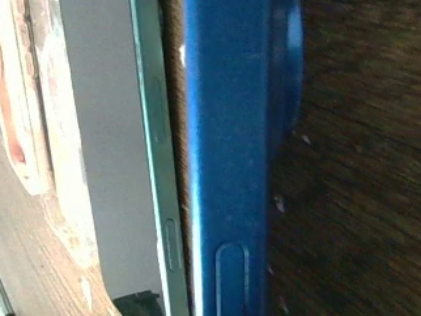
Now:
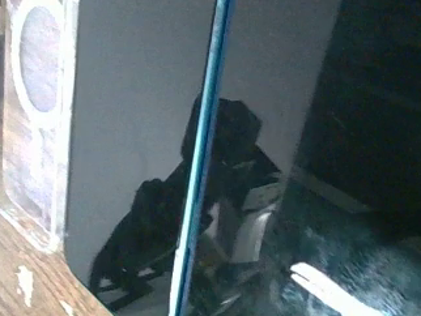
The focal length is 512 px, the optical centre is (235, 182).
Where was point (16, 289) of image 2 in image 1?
[82, 296]
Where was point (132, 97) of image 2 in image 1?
[103, 131]
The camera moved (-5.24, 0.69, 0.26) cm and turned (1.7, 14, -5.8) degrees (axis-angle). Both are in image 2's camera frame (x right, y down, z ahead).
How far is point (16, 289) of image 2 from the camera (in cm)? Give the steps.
In image 1: (82, 296)
Lens distortion: small
Corrected for the turn = (82, 296) rotated by (-1.7, -14, 5.8) degrees = (-83, 302)
Shift in x = -83 - 16 = -99 px
Pixels from centre = -83 - 235 = -318 px
Depth = (focal length × move right - pixels from centre × move ahead) / shift = (512 × (-5.24) - (-318) × 0.26) / (-99) = (-2682.88 - (-82.68)) / (-99) = -2600.2 / (-99) = 26.3 cm
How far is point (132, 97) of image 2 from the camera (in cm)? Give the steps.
In image 1: (103, 131)
Lens distortion: small
Corrected for the turn = (103, 131) rotated by (-1.7, -14, 5.8) degrees = (-36, 121)
Shift in x = -36 - 132 = -168 px
Pixels from centre = -36 - 235 = -271 px
Depth = (focal length × move right - pixels from centre × move ahead) / shift = (512 × (-5.24) - (-271) × 0.26) / (-168) = (-2682.88 - (-70.46)) / (-168) = -2612.42 / (-168) = 15.6 cm
